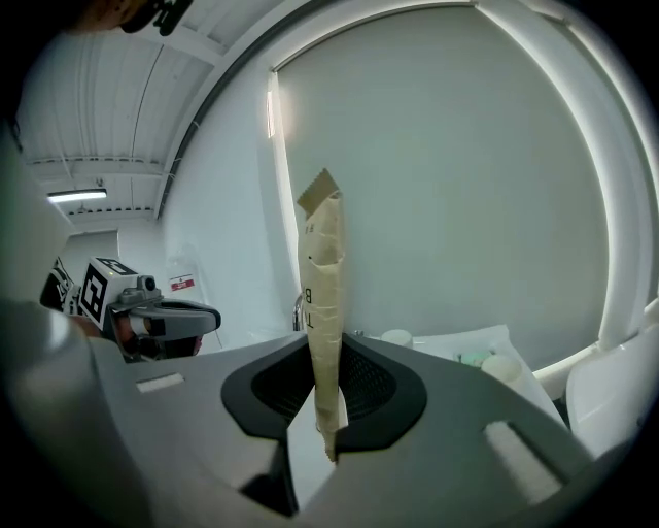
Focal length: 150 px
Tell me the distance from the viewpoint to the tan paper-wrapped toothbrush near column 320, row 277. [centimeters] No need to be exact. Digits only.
7
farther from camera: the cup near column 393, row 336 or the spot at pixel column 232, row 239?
spot at pixel column 232, row 239
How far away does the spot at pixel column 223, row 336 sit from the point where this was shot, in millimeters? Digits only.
997
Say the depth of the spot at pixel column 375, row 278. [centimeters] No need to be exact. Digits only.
58
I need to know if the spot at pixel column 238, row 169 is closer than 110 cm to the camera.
yes
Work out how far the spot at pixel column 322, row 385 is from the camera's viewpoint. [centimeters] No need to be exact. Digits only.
9
